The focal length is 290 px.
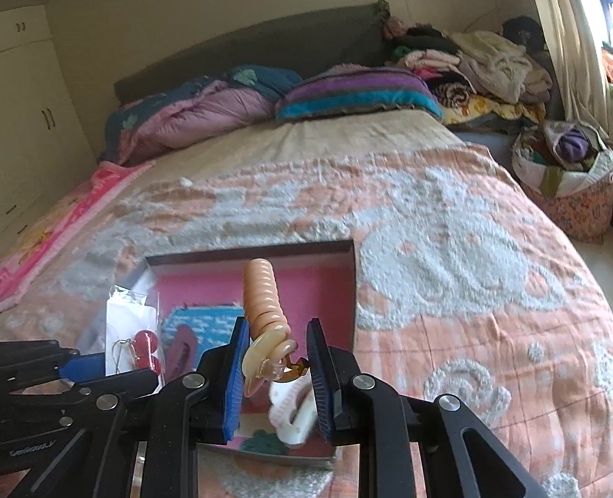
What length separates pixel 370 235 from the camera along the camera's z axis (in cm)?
37.4

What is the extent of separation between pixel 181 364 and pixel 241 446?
0.10 metres

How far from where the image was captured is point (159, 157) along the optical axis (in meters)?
1.21

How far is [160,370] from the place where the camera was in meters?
0.16

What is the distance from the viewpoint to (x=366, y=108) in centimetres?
95.5

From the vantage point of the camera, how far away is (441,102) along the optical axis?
3.723ft

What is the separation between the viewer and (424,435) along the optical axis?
0.211 ft

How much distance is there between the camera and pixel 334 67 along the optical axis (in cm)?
126.5

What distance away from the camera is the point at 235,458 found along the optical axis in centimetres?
17.2

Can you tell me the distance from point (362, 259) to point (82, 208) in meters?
0.97

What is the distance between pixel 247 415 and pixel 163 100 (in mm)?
1397

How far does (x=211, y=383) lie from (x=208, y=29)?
2.37m

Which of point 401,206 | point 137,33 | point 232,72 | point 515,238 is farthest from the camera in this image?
point 137,33

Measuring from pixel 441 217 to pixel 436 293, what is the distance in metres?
0.15

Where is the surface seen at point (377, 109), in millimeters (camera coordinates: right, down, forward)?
(273, -511, 950)

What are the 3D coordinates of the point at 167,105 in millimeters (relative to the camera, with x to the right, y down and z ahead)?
(-623, -673, 1089)

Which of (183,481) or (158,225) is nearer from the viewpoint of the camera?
(183,481)

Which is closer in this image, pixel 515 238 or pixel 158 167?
pixel 515 238

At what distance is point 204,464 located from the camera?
0.17 m

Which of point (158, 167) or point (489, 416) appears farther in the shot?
point (158, 167)

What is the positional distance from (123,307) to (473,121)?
4.996 feet

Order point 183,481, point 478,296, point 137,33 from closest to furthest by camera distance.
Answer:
point 183,481, point 478,296, point 137,33

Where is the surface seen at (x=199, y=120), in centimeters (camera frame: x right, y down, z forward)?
(-46.5, -57.8, 112.4)
